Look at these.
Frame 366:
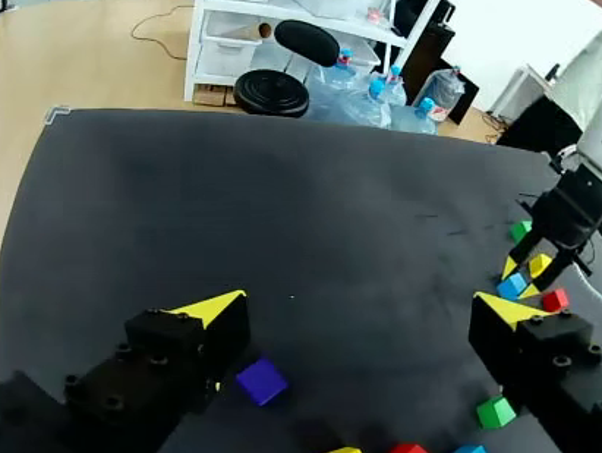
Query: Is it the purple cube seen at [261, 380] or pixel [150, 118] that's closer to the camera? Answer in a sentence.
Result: Comparing how far the purple cube seen at [261, 380] and pixel [150, 118] are from the camera, the nearer is the purple cube seen at [261, 380].
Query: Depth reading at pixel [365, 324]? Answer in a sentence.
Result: The distance between the lens and pixel [365, 324] is 0.30 metres.
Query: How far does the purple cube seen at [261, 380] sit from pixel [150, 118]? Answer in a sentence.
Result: The straight-line distance between pixel [150, 118] and the purple cube seen at [261, 380] is 0.34 metres.
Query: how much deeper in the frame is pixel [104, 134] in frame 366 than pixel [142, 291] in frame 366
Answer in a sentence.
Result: Pixel [104, 134] in frame 366 is farther from the camera than pixel [142, 291] in frame 366 by 0.07 metres.
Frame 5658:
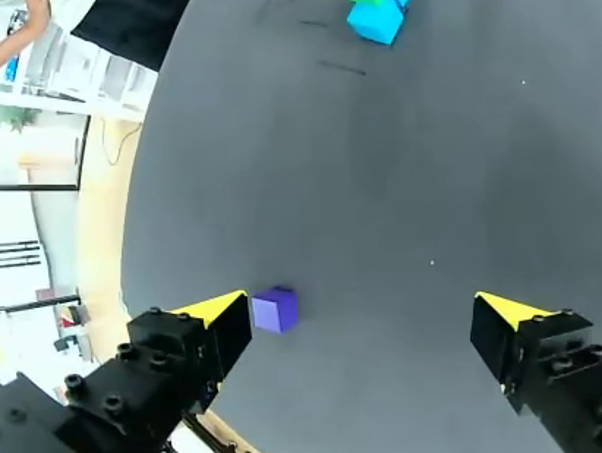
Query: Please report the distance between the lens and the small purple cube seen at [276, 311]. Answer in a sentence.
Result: The z-distance from the camera to the small purple cube seen at [276, 311] is 0.26 metres.
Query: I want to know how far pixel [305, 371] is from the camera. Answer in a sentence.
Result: Looking through the camera, pixel [305, 371] is about 0.29 metres away.
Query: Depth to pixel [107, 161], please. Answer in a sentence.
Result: The camera depth at pixel [107, 161] is 2.22 metres.
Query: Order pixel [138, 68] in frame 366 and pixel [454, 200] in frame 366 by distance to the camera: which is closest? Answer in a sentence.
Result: Between pixel [454, 200] in frame 366 and pixel [138, 68] in frame 366, the nearer to the camera turns out to be pixel [454, 200] in frame 366.
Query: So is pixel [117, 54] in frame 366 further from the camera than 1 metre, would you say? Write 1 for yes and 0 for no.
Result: 1
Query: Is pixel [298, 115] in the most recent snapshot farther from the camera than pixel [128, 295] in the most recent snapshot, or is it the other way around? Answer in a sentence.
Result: From the camera's viewpoint, the farther of pixel [298, 115] in the most recent snapshot and pixel [128, 295] in the most recent snapshot is pixel [128, 295] in the most recent snapshot.
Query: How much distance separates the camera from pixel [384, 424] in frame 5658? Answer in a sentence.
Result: Pixel [384, 424] in frame 5658 lies at roughly 0.25 metres from the camera.
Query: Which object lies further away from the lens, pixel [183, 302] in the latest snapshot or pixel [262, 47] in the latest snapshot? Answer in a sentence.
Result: Between pixel [262, 47] in the latest snapshot and pixel [183, 302] in the latest snapshot, the one that lies farther from the camera is pixel [183, 302] in the latest snapshot.
